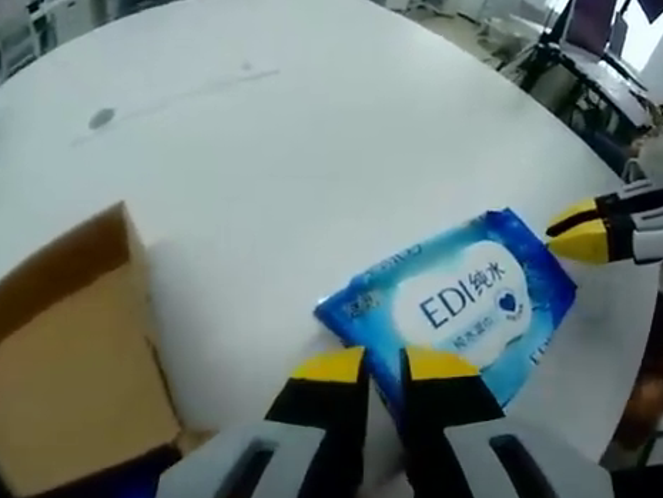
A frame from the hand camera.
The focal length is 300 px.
Does the point at (365, 346) appear closer to the camera than the point at (228, 117) in this picture?
Answer: yes
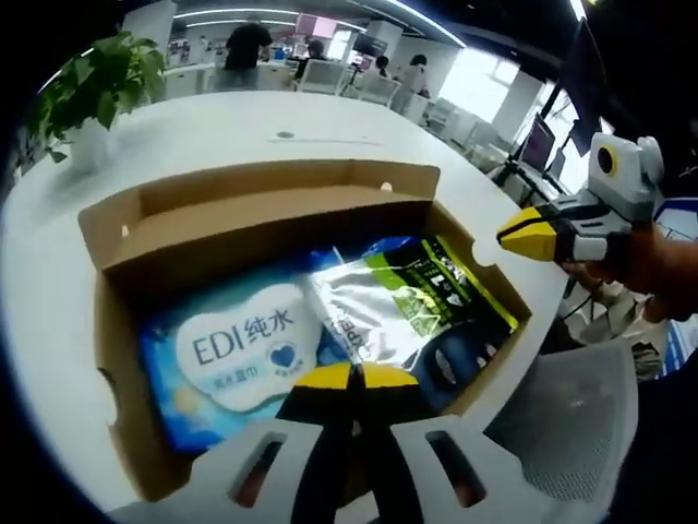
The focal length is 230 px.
Does the point at (310, 164) appear closer to the camera than the point at (492, 150) in this picture?
Answer: yes
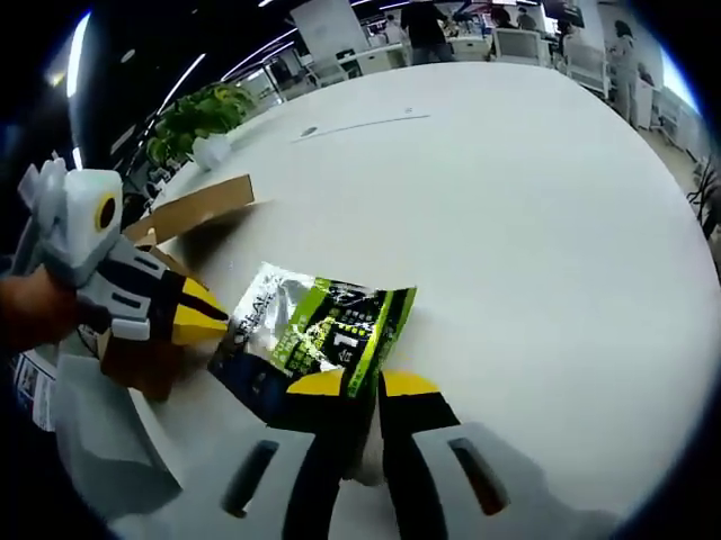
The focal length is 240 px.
Does the point at (514, 280) appear closer to the camera than the point at (527, 172) in this picture?
Answer: yes
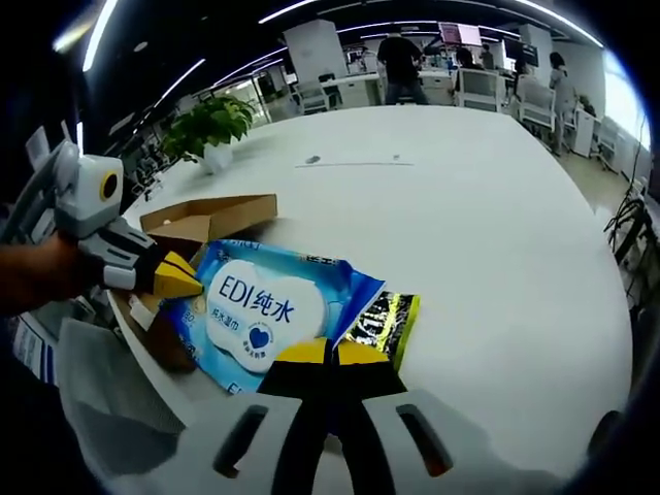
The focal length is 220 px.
Does the point at (503, 344) appear closer to the camera than the point at (469, 261) in this picture?
Answer: yes
